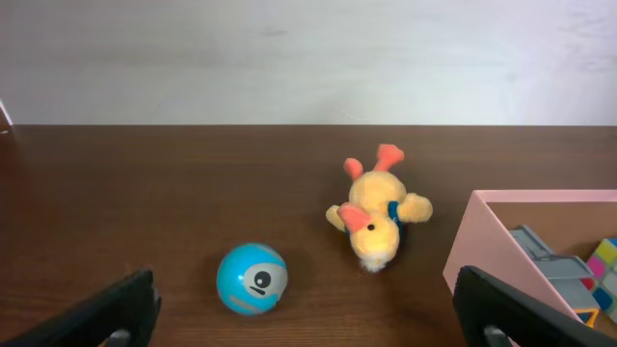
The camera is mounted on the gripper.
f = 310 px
**Question:** Going to the multicoloured puzzle cube at <601, 285> after the round blue-and-grey toy, would the gripper head right or left?
**Answer:** Right.

**Question:** In Hebrew reading order, which of the multicoloured puzzle cube at <601, 285> or the round blue-and-grey toy would be read first?
**Answer:** The multicoloured puzzle cube.

